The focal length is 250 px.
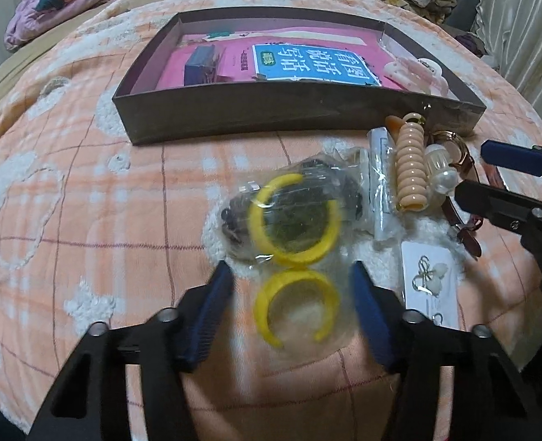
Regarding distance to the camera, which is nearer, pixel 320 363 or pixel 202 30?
pixel 320 363

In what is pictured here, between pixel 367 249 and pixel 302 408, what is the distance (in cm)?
8.9

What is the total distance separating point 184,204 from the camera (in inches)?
5.13

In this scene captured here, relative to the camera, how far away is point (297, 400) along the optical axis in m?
0.091

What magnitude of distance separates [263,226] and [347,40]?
1.054 feet

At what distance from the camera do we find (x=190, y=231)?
12.4 centimetres

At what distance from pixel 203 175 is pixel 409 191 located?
115mm

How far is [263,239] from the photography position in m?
0.093

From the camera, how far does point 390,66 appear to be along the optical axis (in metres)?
0.205

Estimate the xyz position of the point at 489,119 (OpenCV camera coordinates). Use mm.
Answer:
(270, -122, 204)

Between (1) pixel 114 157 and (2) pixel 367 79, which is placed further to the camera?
(2) pixel 367 79

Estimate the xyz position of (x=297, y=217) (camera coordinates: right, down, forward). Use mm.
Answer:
(10, -1, 96)

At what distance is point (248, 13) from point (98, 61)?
20.2 centimetres

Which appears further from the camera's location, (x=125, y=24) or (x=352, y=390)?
(x=125, y=24)

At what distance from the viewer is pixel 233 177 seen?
0.458ft

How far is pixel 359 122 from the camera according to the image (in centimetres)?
16.1

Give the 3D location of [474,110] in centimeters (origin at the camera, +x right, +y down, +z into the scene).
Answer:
(17.7, -9.5, 15.0)

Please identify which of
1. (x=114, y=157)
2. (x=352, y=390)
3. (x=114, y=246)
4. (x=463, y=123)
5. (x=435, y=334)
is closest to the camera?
(x=435, y=334)

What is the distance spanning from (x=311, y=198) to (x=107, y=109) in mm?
199

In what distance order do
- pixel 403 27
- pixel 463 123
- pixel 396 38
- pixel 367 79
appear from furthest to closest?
pixel 403 27
pixel 396 38
pixel 367 79
pixel 463 123

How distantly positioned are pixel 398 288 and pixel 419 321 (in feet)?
0.169

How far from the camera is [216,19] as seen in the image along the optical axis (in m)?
0.246

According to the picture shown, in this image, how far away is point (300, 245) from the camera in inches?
3.78
